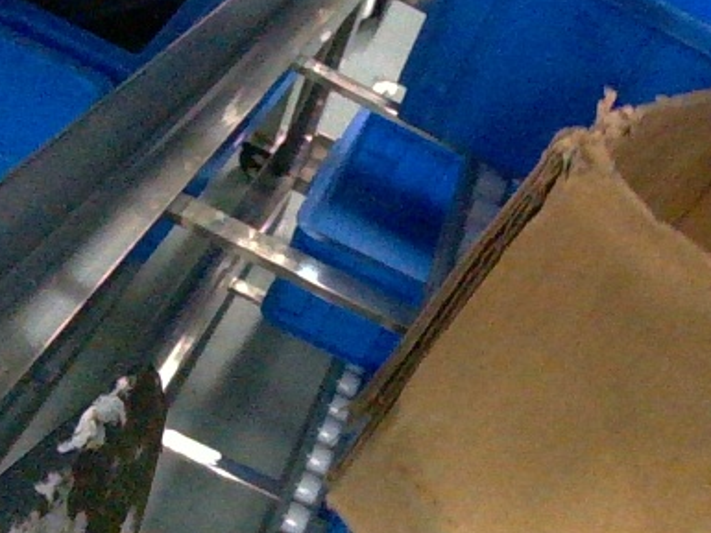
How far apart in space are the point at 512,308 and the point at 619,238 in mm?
45

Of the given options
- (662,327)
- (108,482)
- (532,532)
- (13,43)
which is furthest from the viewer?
(13,43)

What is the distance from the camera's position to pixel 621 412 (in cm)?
21.3

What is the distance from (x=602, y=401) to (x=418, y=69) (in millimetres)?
427

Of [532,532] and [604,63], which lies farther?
[604,63]

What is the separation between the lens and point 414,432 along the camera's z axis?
11.01 inches

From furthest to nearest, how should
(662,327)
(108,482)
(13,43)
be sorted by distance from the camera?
1. (13,43)
2. (662,327)
3. (108,482)

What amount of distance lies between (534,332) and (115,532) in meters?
0.157

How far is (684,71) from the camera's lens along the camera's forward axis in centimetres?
50.3

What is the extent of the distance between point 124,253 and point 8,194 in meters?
0.086

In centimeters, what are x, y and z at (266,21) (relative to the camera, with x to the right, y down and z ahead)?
(-7.1, -19.9, 60.0)

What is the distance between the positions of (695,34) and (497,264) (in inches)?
14.11

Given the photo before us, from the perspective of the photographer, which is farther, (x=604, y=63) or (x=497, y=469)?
(x=604, y=63)

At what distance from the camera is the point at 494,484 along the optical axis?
0.861 ft

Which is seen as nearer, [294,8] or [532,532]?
[532,532]

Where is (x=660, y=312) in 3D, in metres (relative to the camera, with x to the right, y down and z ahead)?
(0.081, 0.012, 0.193)

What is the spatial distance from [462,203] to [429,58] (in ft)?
0.388

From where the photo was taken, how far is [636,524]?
226mm

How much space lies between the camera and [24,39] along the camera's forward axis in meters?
0.585

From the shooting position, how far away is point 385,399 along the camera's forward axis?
0.973 feet

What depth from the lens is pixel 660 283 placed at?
18.9cm

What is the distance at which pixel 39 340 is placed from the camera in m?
0.373

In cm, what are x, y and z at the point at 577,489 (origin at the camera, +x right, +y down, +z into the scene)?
(7.1, 7.1, 23.7)
